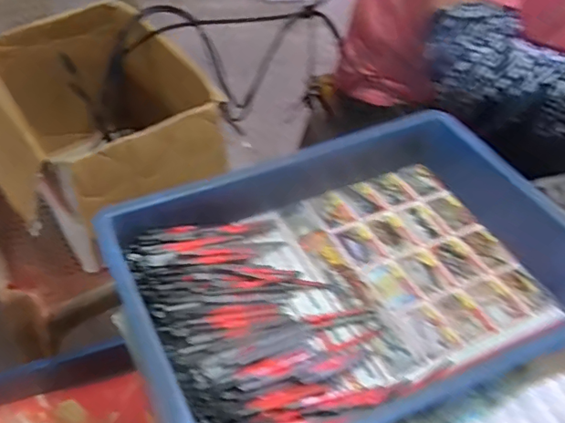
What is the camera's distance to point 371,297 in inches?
22.16

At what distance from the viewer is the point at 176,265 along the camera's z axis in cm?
50.4

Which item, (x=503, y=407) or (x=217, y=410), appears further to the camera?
(x=503, y=407)

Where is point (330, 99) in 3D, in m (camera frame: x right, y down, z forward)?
(0.084, -0.209, 1.030)

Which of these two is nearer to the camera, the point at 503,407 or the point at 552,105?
the point at 503,407

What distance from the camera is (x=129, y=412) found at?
71.6cm

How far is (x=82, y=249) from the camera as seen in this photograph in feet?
2.424

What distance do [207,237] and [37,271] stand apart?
0.328 meters

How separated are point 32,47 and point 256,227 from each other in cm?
45.1

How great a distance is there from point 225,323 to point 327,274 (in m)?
0.154

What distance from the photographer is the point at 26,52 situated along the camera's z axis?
0.734 m

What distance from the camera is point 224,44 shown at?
187.6 centimetres

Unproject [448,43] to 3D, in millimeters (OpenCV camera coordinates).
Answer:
(200, -208, 711)

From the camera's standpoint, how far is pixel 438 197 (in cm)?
68.2

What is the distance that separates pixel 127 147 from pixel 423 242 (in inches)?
14.12

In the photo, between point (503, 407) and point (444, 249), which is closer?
point (503, 407)

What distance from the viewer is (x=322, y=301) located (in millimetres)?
549

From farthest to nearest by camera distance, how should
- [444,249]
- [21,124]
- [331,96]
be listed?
[331,96], [21,124], [444,249]

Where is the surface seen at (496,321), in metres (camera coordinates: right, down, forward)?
(0.210, 0.112, 0.563)

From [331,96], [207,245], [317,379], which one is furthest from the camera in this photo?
[331,96]

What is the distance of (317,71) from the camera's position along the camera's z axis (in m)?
1.103

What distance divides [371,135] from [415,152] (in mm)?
91

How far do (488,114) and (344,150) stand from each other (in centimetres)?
22.2
